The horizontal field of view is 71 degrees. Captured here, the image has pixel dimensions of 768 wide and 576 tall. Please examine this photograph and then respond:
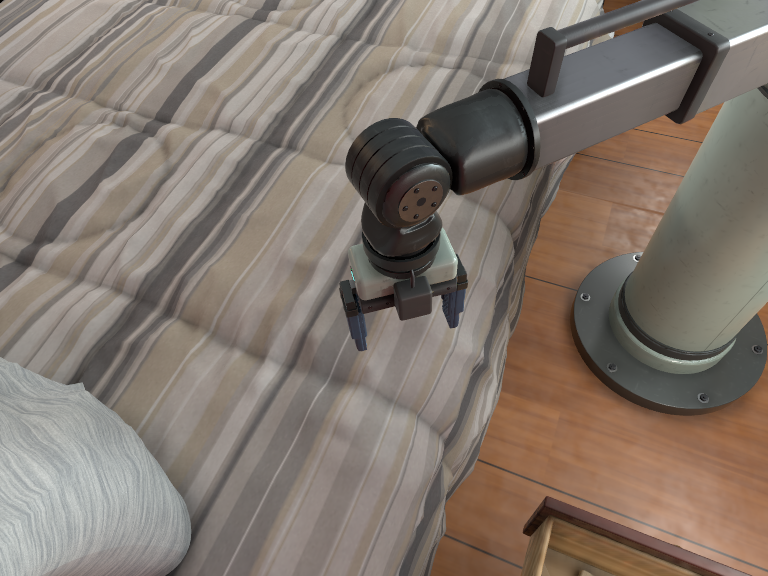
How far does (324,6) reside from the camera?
131.6cm

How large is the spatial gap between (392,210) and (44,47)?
4.307ft

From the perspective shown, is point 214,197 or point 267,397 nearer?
point 267,397

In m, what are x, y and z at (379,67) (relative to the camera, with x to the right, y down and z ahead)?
(-0.010, -0.478, 1.173)

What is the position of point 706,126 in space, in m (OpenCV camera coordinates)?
(1.141, -0.572, 1.914)

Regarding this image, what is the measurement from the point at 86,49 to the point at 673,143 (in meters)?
1.810

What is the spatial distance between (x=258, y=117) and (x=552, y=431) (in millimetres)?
997

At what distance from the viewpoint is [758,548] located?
1164 mm

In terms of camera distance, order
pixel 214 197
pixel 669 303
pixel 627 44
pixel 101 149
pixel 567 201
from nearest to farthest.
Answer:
pixel 627 44, pixel 214 197, pixel 101 149, pixel 669 303, pixel 567 201

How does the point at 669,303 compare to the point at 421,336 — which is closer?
the point at 421,336

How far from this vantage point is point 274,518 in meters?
0.649

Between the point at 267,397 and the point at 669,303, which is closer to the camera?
the point at 267,397

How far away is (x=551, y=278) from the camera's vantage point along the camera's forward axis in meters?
1.590

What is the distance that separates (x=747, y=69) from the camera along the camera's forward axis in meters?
0.490

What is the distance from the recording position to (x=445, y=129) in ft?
1.355

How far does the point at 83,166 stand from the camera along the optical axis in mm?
1040

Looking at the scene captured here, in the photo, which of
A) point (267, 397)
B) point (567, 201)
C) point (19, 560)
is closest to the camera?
point (19, 560)

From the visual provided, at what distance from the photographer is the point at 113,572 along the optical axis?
54.0cm

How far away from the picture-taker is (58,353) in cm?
80.7

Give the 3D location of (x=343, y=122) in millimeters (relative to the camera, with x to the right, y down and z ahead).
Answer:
(-81, -331, 1080)

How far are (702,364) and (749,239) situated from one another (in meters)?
0.453

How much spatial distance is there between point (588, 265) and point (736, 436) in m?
0.576

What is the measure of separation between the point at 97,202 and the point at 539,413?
43.06 inches
